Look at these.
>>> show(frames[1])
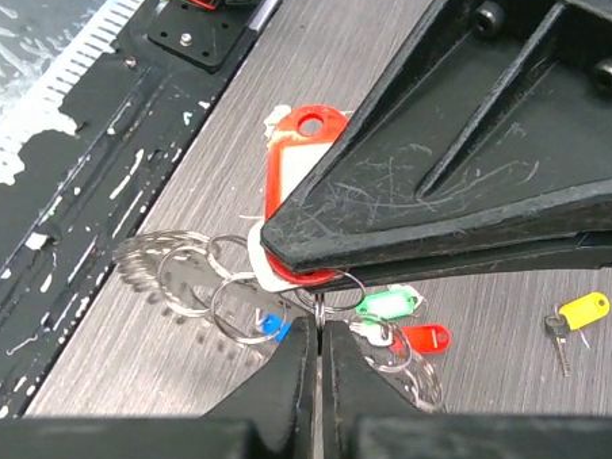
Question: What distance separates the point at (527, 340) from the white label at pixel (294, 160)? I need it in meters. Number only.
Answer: 0.374

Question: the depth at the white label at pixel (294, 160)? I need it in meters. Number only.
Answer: 0.132

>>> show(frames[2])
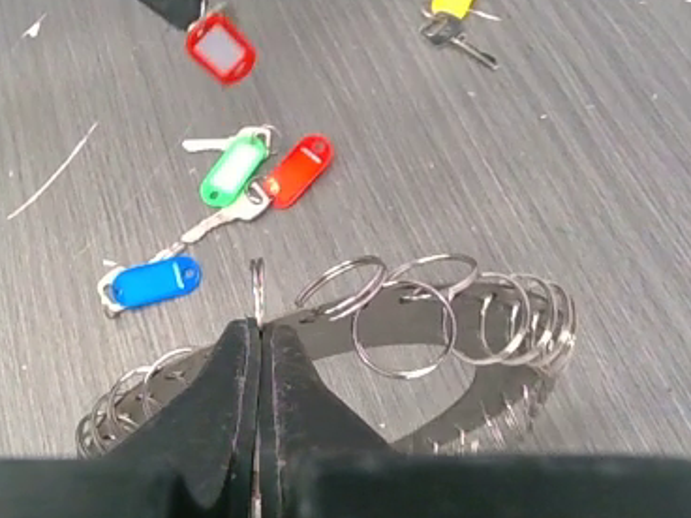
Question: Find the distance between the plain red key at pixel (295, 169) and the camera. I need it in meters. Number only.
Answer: 0.413

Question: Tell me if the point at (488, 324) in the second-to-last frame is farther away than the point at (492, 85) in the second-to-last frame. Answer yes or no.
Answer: Yes.

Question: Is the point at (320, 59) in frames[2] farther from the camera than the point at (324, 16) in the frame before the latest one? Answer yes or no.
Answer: No.

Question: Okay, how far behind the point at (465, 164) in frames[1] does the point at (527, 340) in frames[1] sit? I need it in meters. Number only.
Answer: 0.319

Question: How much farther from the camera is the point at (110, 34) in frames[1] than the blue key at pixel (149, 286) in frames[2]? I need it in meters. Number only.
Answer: 0.092

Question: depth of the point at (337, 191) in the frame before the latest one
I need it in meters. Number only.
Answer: 0.120

